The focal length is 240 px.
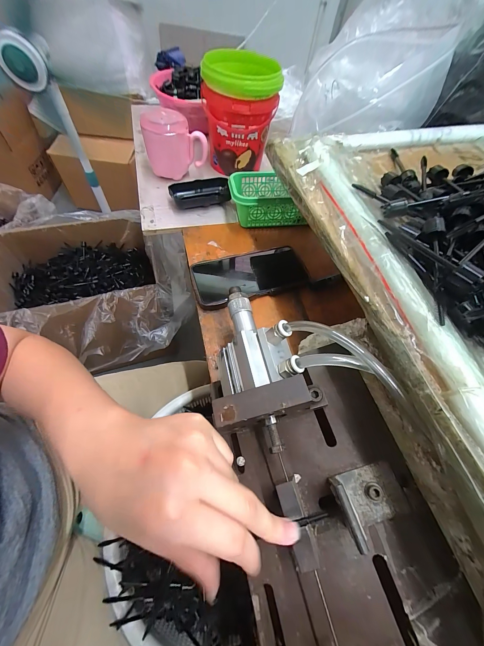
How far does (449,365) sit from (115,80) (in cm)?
187.2

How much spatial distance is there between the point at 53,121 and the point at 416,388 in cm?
214.2

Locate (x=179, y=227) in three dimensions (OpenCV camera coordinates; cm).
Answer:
(-10.6, -16.2, 41.4)

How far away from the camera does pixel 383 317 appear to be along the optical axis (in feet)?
0.582

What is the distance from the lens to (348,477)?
0.642 ft

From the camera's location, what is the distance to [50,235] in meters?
0.766

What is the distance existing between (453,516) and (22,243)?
1.094 meters

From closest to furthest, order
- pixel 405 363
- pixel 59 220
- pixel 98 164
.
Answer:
pixel 405 363
pixel 59 220
pixel 98 164

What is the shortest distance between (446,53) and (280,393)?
0.502 meters

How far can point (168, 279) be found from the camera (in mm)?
846

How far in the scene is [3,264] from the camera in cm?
71.3

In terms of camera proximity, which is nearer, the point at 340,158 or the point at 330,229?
the point at 330,229

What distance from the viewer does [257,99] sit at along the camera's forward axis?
393mm

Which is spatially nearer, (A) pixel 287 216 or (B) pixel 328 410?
(B) pixel 328 410

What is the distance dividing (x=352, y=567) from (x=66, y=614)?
0.346 meters

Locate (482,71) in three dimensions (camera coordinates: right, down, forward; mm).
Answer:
(337, -353, 341)

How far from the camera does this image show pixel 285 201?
1.242 feet

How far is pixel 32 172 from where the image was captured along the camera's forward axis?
1353 mm

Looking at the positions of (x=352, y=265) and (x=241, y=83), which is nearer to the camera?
(x=352, y=265)

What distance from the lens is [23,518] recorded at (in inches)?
9.54

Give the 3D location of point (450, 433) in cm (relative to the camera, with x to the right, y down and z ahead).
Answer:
(12.0, 6.4, 14.0)

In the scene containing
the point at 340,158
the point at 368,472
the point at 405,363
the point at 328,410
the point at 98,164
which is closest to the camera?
the point at 405,363

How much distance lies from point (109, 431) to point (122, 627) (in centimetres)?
32.2
